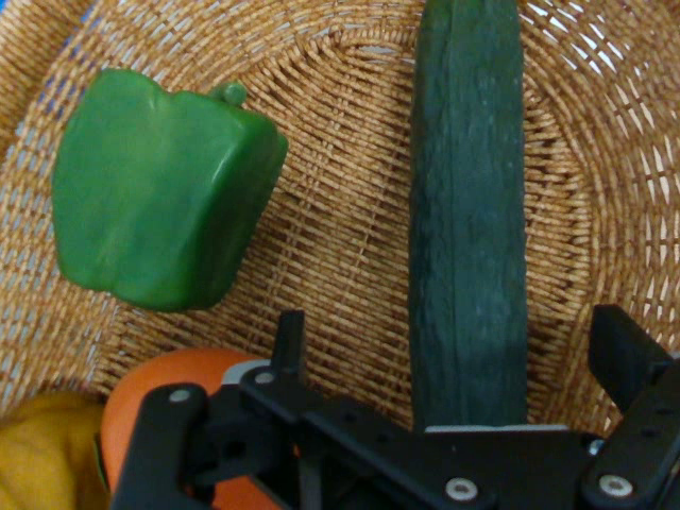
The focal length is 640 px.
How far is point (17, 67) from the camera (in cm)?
22.5
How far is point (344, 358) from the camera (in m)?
0.253
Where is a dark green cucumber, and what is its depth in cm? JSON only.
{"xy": [468, 245], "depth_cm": 19.6}
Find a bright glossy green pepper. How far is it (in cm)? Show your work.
Pixel: (160, 190)
Edge pixels: (120, 298), (193, 93)
Apparent size = sqrt((193 - 120)^2 + (298 - 93)^2) = 218 px
True size: about 7.2 cm
Distance = focal length * true size / apparent size = 640 * 7.2 / 218 = 21.1 cm
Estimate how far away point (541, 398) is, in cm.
23.4
